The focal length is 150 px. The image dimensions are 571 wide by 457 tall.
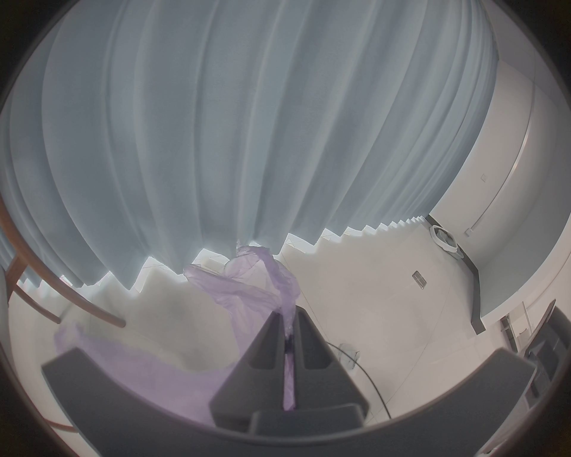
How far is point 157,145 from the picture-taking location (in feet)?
0.70

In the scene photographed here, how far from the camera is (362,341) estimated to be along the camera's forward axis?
1.491ft

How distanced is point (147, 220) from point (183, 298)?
0.909 ft

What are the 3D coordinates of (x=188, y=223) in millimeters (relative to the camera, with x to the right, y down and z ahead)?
(-284, -16, 406)

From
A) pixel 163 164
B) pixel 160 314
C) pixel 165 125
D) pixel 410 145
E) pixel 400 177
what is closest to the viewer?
pixel 165 125

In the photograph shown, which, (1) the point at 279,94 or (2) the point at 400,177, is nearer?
(1) the point at 279,94

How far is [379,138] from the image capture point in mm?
473

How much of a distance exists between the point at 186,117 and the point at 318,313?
67.1cm

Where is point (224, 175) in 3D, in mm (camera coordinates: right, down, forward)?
(-138, -121, 326)

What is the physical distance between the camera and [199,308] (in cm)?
42.0

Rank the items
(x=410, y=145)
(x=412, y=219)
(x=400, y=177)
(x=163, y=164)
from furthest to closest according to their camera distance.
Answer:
(x=412, y=219), (x=400, y=177), (x=410, y=145), (x=163, y=164)

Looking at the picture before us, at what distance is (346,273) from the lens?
0.68m

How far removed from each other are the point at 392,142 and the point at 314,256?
585 millimetres

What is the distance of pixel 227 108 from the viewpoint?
221 mm

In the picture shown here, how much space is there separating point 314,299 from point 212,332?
36.8cm

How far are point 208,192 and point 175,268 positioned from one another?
0.28m

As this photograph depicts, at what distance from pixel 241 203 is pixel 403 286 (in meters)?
0.91

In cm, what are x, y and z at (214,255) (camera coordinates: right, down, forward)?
(-27.4, 10.3, 55.9)

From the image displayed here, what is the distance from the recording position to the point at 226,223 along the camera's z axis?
1.399 ft

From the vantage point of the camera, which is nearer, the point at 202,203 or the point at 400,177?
the point at 202,203

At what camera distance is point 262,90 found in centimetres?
21.7

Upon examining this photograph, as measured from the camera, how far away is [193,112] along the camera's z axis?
231mm

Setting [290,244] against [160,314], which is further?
[290,244]
